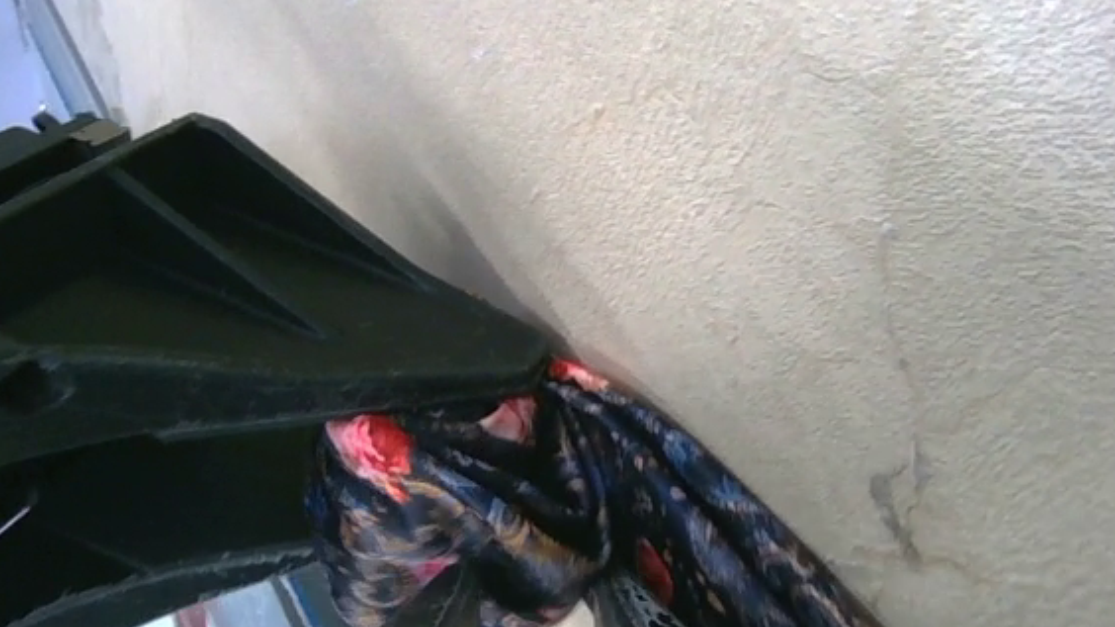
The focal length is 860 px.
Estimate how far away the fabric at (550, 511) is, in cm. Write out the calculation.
Physical size ≈ 8.1 cm
Endpoints: (318, 476), (810, 552)
Size in the image = √((810 - 318)² + (552 - 476)²) = 498 px
Distance from the camera = focal length · physical size / size in the image = 860 · 8.1 / 498 = 14.0 cm
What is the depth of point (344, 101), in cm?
21.1
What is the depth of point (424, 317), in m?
0.150
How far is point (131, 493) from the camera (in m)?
0.163
